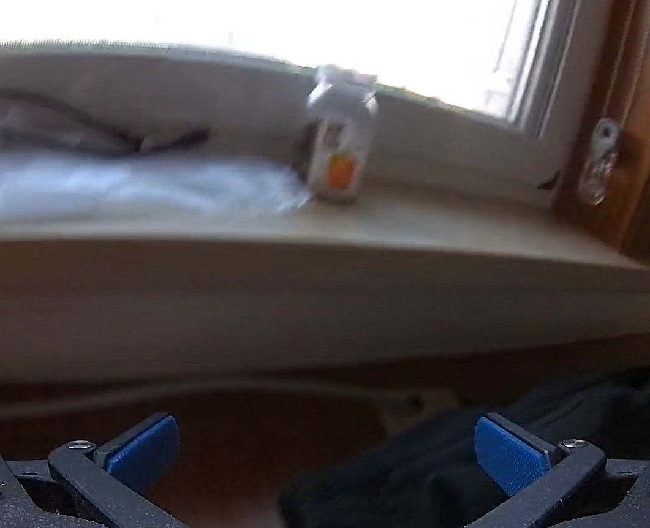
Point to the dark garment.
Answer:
(623, 438)

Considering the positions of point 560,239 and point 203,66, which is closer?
point 203,66

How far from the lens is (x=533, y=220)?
389mm

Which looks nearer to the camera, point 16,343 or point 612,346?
point 16,343

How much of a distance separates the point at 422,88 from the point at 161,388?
0.318 metres

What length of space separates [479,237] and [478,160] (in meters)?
0.143

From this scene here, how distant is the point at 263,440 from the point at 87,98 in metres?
0.237

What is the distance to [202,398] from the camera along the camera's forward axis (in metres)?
0.253

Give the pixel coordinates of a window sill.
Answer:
(440, 230)

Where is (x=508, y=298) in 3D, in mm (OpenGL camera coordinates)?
(153, -27, -361)

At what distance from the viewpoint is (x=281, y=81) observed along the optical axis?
0.982 feet

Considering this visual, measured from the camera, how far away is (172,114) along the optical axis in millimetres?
279

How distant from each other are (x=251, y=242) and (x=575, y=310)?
358 millimetres

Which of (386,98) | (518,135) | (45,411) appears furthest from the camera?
(518,135)

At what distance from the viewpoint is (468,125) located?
37.9 centimetres

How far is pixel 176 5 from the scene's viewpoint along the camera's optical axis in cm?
27.7

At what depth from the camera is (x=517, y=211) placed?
0.406 meters

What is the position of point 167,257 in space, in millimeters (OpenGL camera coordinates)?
(-69, 4, -192)

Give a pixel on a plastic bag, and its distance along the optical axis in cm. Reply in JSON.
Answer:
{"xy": [71, 186], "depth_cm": 19.0}

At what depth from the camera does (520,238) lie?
1.044 feet

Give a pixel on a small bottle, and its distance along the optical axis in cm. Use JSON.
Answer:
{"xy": [339, 145], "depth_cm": 27.1}
